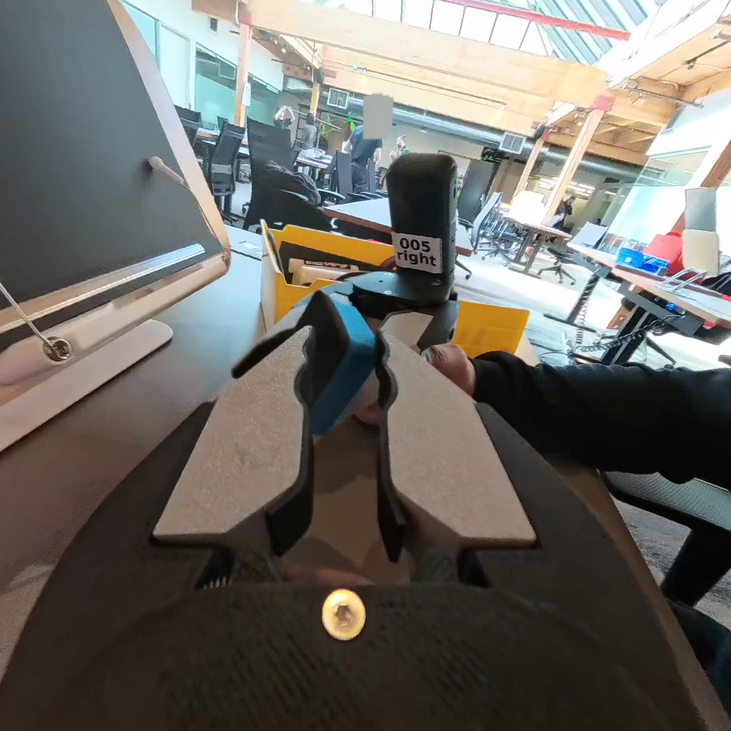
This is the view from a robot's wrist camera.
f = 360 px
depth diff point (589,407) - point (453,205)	104 millimetres
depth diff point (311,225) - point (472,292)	-2048 millimetres
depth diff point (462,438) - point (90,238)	-119 millimetres
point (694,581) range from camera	501 millimetres
